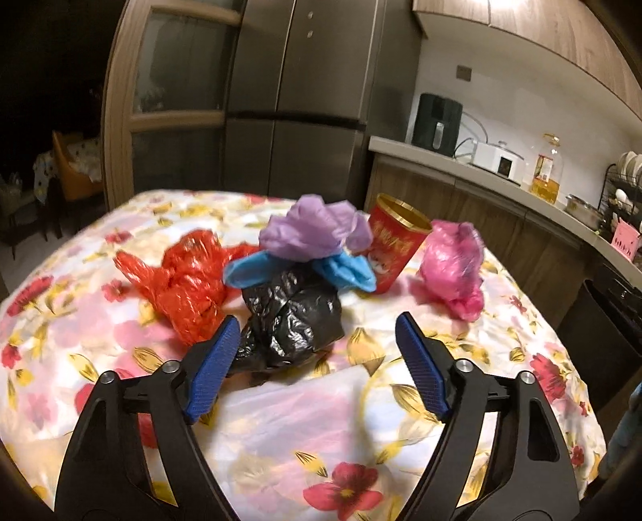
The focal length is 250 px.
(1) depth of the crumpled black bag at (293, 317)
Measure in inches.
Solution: 5.7in
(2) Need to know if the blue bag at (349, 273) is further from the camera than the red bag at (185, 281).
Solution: yes
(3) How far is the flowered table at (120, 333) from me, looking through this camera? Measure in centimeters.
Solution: 13.4cm
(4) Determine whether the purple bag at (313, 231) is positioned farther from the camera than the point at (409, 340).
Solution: yes
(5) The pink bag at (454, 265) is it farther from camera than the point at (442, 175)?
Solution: no
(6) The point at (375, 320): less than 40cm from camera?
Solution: yes
